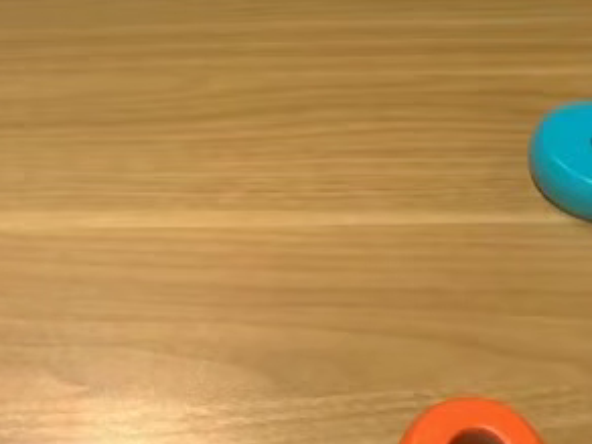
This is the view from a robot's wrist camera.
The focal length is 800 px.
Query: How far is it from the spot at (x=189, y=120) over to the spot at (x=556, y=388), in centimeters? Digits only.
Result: 20.0
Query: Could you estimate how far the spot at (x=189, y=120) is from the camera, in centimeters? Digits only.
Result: 36.3
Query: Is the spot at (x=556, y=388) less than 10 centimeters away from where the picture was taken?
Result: no
